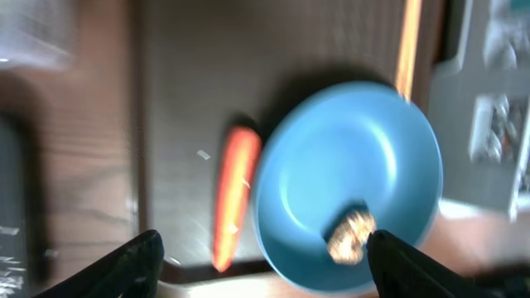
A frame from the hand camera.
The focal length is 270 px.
Query: Estimate the straight-line distance from the gripper tips to the carrot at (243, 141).
Options: 0.229 meters | 0.143 meters
Result: 0.143 meters
Query: Along the approach direction, how far is the bowl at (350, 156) past the fingertips?
Options: 0.188 meters | 0.092 meters
Result: 0.188 meters
Query: Which way must you shift to be aligned with the bowl: left or right?
Options: left | right
Result: right
